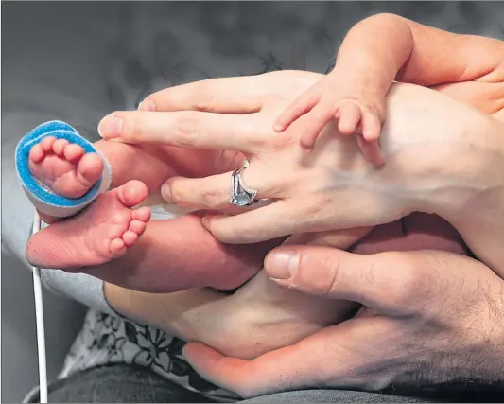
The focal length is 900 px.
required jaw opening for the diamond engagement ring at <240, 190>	1.8 cm.
